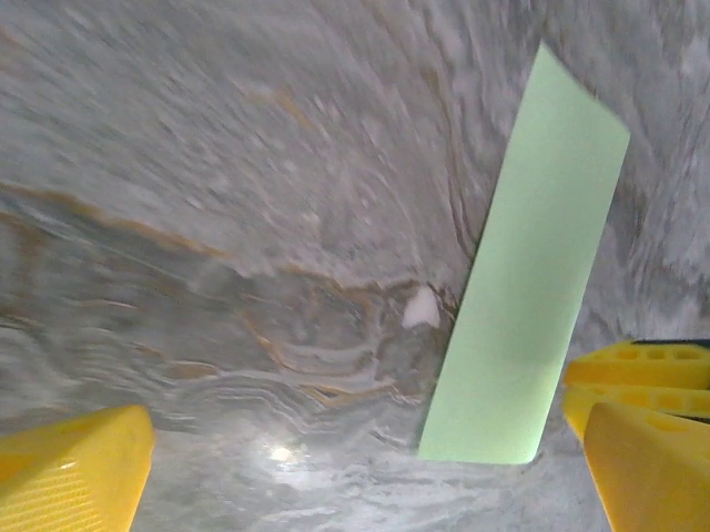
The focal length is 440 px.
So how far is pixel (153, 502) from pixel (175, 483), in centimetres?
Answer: 0.7 cm or so.
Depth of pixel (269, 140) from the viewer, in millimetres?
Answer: The depth is 131 mm.
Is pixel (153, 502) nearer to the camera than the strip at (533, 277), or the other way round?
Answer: Pixel (153, 502) is closest.
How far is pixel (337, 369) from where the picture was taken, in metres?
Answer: I'd estimate 0.161 m.
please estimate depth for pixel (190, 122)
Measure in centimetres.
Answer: Around 11.8 cm.
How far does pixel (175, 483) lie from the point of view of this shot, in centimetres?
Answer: Depth: 13.2 cm.
